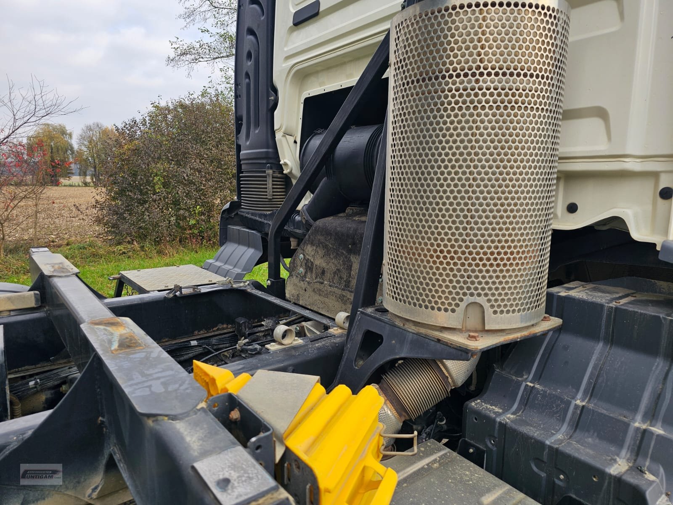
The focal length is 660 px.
[request] how far away is the black rubber hose at pixel <324, 203> from the flexible metal exhaust pipe at pixel <419, 388>
[reply] 1.10 m
[request] Depth reading at the air intake duct at pixel <349, 161>?
[reply] 2.47 m
[request] Of the black rubber hose at pixel <324, 203> and the flexible metal exhaust pipe at pixel <419, 388>, which is a longer way from the camera?
[reply] the black rubber hose
[request] Range to the point at <437, 23>?
[reply] 1.60 m
[request] Which is closer to the camera if you compare the black support strut at pixel <321, 158> and the point at <588, 92>?
[reply] the point at <588, 92>
